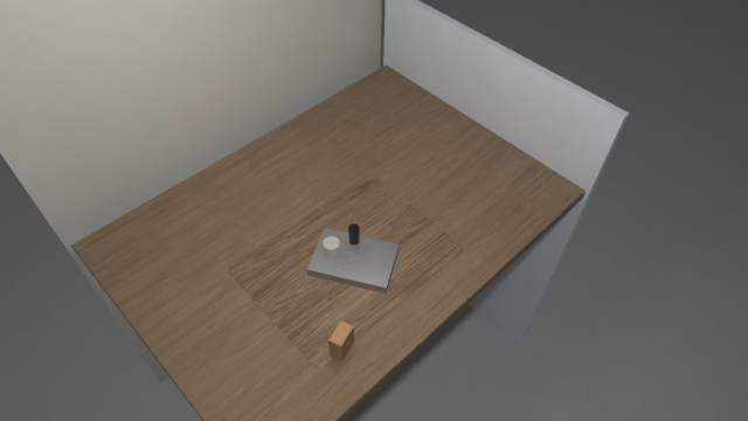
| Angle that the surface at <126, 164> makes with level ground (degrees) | 90 |
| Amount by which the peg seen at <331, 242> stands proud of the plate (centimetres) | 3.6 |
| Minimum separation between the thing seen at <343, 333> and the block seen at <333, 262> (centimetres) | 11.7 |
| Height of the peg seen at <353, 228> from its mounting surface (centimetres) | 4.5 |
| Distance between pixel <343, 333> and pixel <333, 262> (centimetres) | 19.6 |
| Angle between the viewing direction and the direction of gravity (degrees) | 40 |
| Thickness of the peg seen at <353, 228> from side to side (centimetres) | 2.4 |
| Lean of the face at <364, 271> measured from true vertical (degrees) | 85 |
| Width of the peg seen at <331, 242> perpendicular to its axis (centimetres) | 3.5 |
